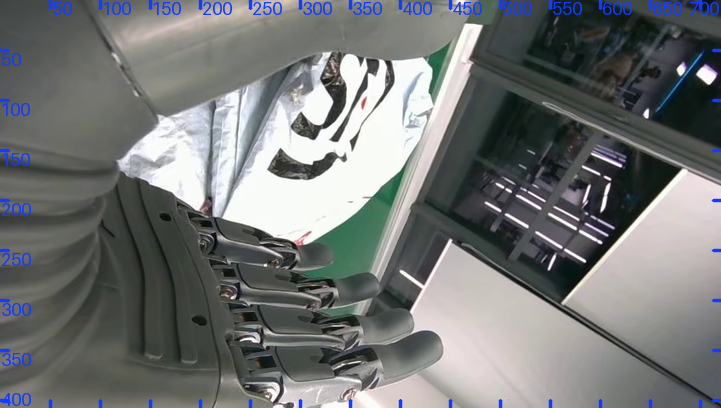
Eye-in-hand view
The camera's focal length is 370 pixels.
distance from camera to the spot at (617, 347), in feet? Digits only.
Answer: 6.5
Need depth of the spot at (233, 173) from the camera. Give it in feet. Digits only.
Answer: 0.9
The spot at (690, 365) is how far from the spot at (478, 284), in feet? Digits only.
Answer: 3.5
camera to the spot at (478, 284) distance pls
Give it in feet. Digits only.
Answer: 7.5
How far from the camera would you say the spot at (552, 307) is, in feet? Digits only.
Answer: 6.9
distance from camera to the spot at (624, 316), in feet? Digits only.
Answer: 6.3
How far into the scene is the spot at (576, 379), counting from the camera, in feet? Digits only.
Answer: 7.0
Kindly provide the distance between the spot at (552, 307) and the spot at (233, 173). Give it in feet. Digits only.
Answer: 7.4
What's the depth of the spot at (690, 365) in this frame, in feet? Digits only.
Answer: 6.0
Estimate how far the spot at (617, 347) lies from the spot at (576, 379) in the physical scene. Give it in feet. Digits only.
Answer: 1.0
